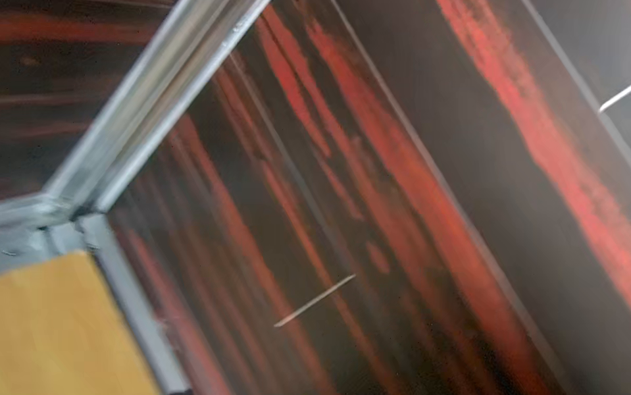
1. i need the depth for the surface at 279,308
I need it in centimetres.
about 43.4 cm
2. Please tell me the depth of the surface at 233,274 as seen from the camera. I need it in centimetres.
about 46.2 cm
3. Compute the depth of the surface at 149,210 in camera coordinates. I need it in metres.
about 0.516 m
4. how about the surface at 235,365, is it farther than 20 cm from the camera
yes
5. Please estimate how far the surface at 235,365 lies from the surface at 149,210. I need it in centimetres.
about 17.8 cm
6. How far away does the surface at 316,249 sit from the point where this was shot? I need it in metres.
about 0.392 m
